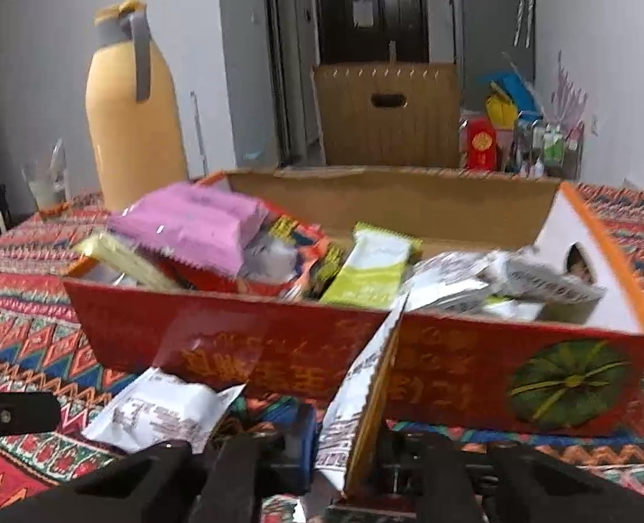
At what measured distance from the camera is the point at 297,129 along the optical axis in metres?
3.93

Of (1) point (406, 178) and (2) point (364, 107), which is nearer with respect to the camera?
(1) point (406, 178)

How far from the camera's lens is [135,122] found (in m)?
0.53

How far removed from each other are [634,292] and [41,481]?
1.065 feet

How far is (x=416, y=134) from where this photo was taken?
3.582 ft

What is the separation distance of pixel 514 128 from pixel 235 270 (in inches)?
84.90

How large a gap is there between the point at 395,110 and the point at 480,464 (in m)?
1.11

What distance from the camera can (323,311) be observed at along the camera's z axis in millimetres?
179

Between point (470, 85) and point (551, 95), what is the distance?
2.127 feet

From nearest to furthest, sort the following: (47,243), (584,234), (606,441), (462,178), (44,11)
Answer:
(606,441) → (584,234) → (462,178) → (47,243) → (44,11)

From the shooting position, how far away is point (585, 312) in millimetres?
214

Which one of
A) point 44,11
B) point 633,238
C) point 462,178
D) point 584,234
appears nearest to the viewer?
point 584,234

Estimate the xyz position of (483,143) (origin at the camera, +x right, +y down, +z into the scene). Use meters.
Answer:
(0.690, -0.526, 1.723)

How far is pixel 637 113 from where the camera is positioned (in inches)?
42.76

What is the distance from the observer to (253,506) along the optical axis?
2.42 inches

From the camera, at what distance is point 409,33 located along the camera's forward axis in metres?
4.06

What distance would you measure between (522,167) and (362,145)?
1167 mm

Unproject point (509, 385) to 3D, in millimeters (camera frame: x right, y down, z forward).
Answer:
(83, 53, 172)

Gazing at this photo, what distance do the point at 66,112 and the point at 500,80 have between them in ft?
10.35

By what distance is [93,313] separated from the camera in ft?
0.76

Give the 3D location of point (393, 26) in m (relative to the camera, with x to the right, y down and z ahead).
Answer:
(0.730, -2.546, 4.062)

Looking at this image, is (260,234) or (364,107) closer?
(260,234)

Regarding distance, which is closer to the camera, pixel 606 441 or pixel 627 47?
pixel 606 441
